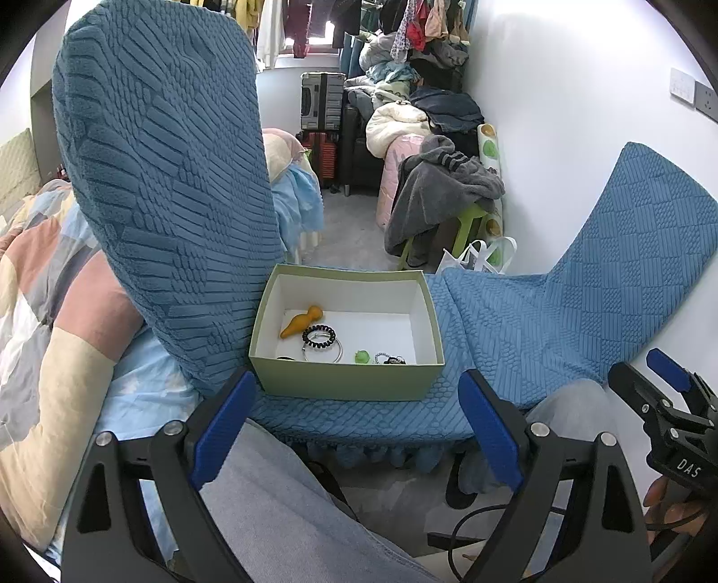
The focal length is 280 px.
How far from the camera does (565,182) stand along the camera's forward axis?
0.652 meters

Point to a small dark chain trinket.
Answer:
(389, 358)

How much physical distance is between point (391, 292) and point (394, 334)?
0.075 m

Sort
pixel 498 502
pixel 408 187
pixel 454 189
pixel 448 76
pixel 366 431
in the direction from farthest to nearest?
pixel 448 76 > pixel 408 187 > pixel 454 189 > pixel 498 502 > pixel 366 431

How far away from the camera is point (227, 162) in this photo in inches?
11.61

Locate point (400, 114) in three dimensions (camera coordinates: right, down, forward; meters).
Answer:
(0.226, -0.924, 1.171)

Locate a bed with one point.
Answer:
[40,287]

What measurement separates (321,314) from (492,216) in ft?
3.029

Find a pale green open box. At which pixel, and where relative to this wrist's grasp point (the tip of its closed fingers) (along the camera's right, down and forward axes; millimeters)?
[345,383], offset (-12, 77, 212)

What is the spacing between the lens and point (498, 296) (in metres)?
0.585

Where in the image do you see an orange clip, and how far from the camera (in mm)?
(300, 322), 460 mm

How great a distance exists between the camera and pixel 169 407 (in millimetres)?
226

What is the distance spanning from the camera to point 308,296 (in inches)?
18.77

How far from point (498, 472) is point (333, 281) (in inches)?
15.78

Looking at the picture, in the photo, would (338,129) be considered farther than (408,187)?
Yes

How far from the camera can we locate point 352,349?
1.491 ft

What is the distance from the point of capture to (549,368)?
1.474ft

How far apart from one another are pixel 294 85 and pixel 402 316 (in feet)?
6.982

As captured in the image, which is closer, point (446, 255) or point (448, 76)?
point (446, 255)

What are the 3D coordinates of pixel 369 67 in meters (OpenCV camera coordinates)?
(0.092, -1.505, 1.350)

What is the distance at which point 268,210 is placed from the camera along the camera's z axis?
45.1 centimetres

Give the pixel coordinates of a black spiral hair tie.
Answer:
[318,335]
